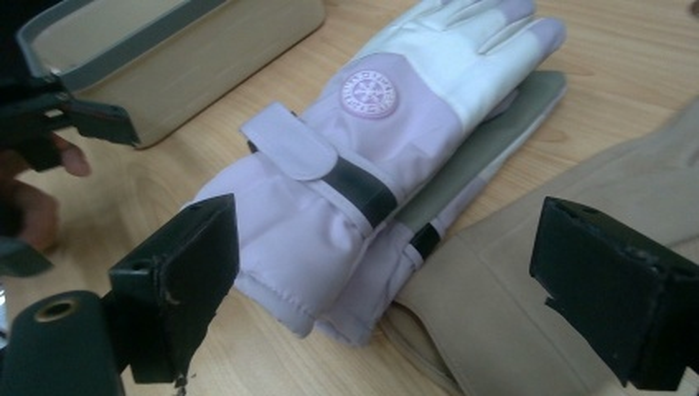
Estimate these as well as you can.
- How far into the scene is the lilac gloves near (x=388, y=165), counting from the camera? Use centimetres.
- roughly 16.3 cm
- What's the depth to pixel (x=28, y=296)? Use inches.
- roughly 10.2 in
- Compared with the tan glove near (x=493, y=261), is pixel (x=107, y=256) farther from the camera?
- yes
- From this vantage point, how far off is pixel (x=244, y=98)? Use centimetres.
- roughly 34.1 cm
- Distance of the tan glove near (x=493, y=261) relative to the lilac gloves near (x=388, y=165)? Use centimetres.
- roughly 8.1 cm
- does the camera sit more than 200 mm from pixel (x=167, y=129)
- yes
